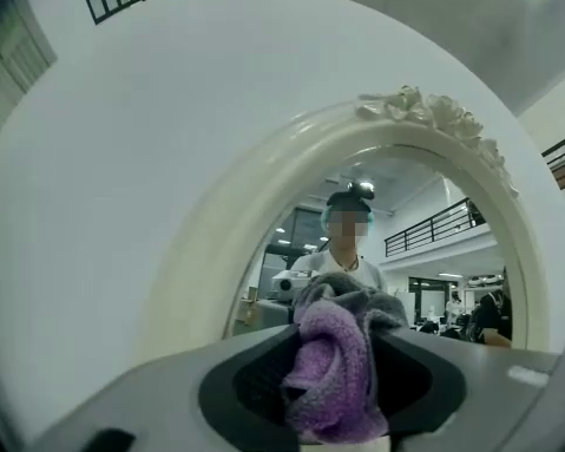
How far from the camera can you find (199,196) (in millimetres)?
123

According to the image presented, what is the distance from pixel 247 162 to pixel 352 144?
96 millimetres

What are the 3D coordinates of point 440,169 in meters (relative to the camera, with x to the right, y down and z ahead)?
(0.229, -0.092, 0.195)

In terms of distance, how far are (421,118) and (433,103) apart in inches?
1.64

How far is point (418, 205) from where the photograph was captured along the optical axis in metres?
4.796

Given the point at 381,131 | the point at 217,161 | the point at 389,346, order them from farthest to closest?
1. the point at 381,131
2. the point at 217,161
3. the point at 389,346

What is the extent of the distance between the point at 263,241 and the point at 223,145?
0.264 feet

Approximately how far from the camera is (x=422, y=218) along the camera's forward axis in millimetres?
4508

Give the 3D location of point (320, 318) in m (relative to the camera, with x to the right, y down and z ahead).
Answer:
(0.019, 0.050, 0.087)

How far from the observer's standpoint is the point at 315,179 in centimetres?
15.0

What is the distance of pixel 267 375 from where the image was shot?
71 mm

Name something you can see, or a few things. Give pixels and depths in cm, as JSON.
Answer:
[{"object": "bunched purple cloth", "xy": [332, 372], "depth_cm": 6.9}]

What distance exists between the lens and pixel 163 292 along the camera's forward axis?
0.106 metres

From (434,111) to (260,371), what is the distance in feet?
1.002

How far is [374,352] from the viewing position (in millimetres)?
71

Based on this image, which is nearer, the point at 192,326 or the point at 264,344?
the point at 264,344

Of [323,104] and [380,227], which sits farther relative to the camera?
[380,227]

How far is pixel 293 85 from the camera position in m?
0.159
